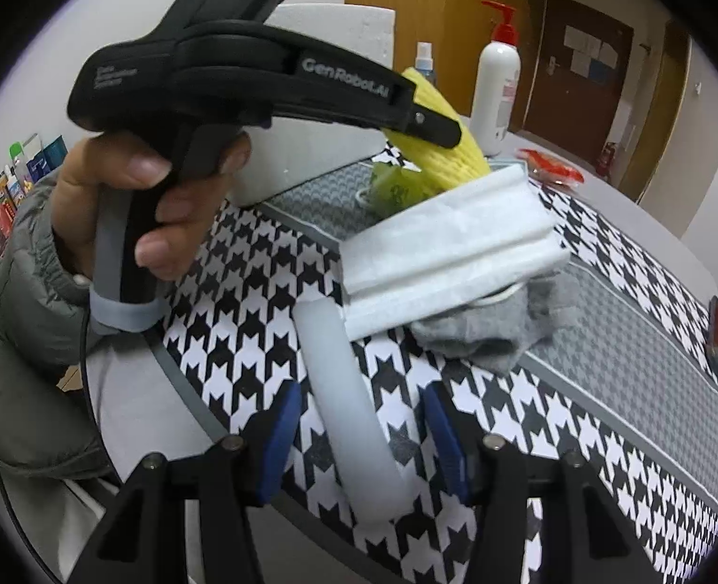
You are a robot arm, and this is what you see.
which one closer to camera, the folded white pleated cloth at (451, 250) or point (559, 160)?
Of the folded white pleated cloth at (451, 250) and point (559, 160), the lower depth value goes to the folded white pleated cloth at (451, 250).
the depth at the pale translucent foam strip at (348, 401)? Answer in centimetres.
Seen from the camera, the pale translucent foam strip at (348, 401) lies at a depth of 11.4 centimetres.
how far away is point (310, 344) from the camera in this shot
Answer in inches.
The distance from the camera to point (310, 344) is 5.3 inches.
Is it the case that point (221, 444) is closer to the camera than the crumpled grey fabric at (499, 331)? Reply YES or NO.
YES
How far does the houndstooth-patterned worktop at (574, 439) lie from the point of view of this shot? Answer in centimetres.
The camera sees the houndstooth-patterned worktop at (574, 439) at a depth of 10.2 centimetres.
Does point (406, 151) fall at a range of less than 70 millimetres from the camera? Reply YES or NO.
NO
